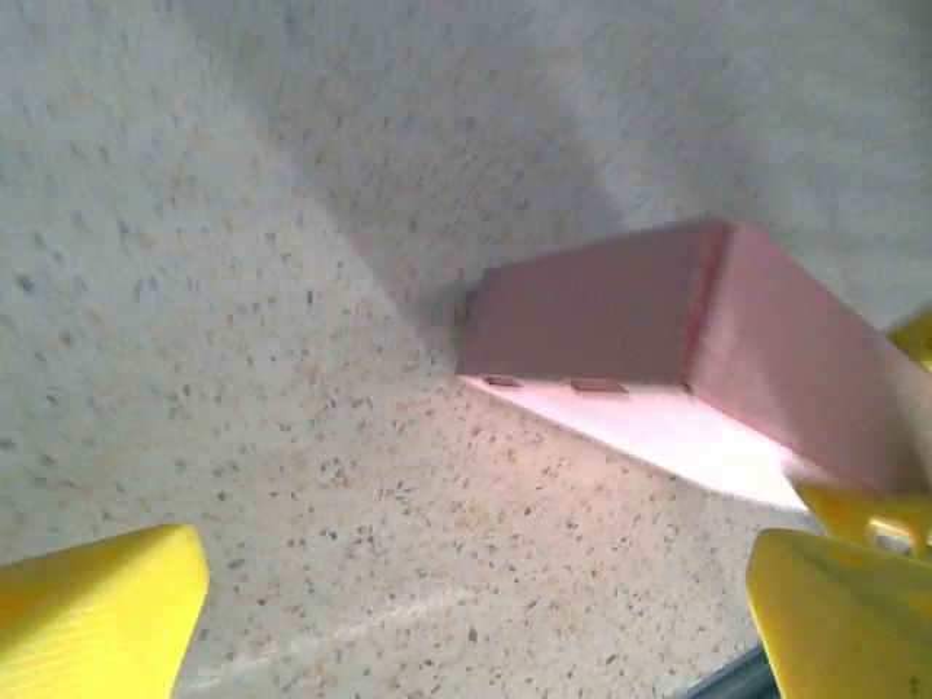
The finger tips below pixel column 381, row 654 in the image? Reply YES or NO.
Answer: NO.
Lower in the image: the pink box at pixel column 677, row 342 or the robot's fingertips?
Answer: The robot's fingertips.
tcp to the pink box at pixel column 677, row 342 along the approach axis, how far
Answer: 40 mm.
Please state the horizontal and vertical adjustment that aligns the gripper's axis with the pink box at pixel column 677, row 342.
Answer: 42 mm to the right; 20 mm up.
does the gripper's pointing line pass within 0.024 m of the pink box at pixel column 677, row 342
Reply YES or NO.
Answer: NO.
